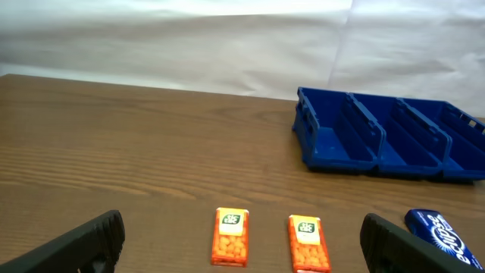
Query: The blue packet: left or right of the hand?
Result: right
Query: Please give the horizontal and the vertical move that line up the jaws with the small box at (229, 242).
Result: 15 millimeters to the left, 139 millimeters down
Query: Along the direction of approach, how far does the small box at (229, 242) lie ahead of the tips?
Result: 109 millimeters
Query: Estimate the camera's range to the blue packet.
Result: 278 millimeters
